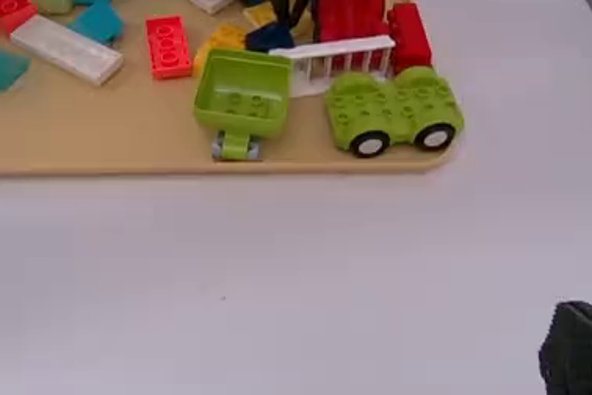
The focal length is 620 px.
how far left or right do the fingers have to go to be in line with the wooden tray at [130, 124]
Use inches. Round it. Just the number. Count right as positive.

-4

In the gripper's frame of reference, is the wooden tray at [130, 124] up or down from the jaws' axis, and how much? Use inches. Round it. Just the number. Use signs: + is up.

-5

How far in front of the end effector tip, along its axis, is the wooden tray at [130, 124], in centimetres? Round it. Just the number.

34

